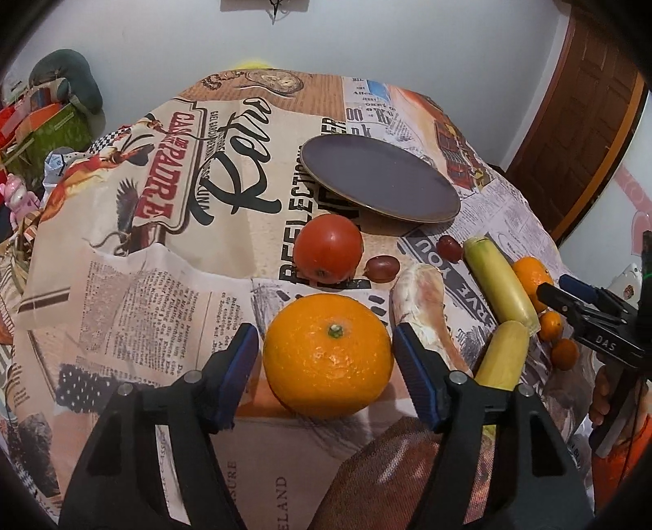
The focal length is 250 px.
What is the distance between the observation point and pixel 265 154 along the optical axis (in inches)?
10.80

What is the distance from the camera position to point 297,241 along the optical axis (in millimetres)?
172

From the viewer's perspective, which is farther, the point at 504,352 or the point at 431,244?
the point at 431,244

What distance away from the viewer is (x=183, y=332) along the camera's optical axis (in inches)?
5.13

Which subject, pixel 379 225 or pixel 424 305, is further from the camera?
pixel 379 225

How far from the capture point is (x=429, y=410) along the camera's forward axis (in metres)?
0.065

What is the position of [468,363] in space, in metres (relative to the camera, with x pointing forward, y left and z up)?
(0.152, -0.104, -0.074)

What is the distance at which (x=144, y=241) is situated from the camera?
0.524ft

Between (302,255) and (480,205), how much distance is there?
0.270 meters

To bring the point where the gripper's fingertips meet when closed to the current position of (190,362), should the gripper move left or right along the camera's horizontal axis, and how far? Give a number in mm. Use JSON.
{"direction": "left", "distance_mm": 78}

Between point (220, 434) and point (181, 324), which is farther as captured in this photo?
point (181, 324)

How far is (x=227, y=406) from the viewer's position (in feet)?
0.225

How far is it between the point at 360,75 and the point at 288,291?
1381 millimetres

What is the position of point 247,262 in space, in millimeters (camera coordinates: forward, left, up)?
(181, 60, 0)

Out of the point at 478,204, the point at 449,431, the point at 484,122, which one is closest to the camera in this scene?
the point at 449,431

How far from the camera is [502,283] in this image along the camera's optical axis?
0.188 meters

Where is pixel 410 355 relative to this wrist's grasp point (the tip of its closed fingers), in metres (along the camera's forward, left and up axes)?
(-0.041, -0.033, -0.001)

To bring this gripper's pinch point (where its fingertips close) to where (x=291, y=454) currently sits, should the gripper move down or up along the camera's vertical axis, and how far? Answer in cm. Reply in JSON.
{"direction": "down", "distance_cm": 6.4}

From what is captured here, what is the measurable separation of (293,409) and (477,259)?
0.673 ft

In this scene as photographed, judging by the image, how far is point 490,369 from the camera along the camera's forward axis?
4.93 inches

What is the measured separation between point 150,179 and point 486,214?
40.3 centimetres

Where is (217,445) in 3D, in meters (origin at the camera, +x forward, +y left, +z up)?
(0.097, 0.058, -0.097)

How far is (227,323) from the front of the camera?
149mm

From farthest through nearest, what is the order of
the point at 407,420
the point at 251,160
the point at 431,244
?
the point at 251,160, the point at 431,244, the point at 407,420

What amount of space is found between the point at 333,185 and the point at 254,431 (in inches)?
8.34

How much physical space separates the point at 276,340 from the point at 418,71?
62.62 inches

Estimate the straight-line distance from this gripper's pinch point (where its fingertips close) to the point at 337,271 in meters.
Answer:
0.048
